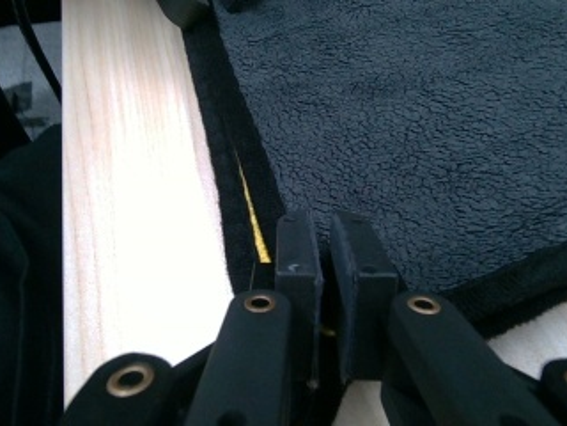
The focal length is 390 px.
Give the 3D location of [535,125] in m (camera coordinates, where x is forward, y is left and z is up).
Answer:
(0.121, -0.080, 0.028)

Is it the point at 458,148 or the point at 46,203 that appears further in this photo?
the point at 46,203

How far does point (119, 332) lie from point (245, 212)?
0.056 m

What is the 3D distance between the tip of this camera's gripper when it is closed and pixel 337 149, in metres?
0.030

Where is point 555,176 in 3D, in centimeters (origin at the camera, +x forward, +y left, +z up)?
(10.5, -7.4, 1.0)

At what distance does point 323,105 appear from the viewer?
14.1 cm

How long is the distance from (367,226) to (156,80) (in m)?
0.139

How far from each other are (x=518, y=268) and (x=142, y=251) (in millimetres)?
114

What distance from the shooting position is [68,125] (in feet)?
0.566

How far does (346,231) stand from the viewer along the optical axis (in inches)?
3.42

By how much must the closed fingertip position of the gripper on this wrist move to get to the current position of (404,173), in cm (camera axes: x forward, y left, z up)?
(0.0, -2.7, 1.8)

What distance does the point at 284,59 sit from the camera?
0.164m

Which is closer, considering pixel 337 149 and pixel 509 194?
pixel 509 194

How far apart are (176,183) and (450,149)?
98mm

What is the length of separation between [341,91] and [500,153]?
0.060 meters

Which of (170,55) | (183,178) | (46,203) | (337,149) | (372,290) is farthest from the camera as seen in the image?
(46,203)

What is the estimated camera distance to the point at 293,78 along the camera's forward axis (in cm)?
15.5

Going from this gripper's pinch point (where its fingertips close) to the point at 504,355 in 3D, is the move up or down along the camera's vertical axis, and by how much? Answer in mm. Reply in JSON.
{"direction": "down", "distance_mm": 27}

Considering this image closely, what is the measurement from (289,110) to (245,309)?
0.301 feet

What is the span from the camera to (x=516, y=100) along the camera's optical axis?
13.0cm

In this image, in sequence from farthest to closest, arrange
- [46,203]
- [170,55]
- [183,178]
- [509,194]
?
1. [46,203]
2. [170,55]
3. [183,178]
4. [509,194]

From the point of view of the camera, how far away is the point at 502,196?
4.01 inches

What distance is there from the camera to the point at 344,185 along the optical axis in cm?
11.2

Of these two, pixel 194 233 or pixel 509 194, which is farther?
pixel 194 233

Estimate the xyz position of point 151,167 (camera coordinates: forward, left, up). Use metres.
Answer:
(0.155, 0.053, 0.018)

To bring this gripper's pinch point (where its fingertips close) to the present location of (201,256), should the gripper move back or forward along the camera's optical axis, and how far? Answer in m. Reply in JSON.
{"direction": "forward", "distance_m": 0.020}

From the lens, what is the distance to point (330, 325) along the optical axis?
8.5 cm
